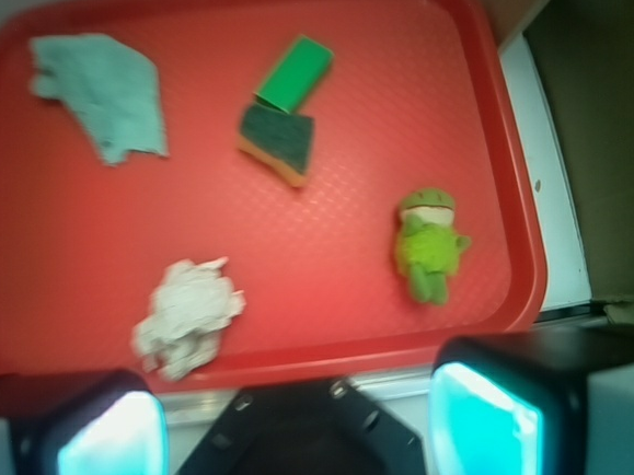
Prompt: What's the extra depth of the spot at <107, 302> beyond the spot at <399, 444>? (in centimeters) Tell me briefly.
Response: Estimated 3.6 centimeters.

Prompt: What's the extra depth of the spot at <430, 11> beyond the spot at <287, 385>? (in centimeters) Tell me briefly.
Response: Estimated 6.6 centimeters.

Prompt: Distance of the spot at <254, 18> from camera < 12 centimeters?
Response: Nope

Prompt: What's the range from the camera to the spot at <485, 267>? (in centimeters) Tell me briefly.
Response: About 25.8 centimeters from the camera.

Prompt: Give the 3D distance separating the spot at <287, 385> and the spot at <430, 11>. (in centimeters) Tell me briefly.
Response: It's about 30.1 centimeters.

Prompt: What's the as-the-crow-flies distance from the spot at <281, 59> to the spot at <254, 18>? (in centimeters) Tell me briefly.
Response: I'd say 4.2 centimeters.

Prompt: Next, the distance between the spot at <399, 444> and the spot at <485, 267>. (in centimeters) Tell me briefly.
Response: roughly 13.6 centimeters

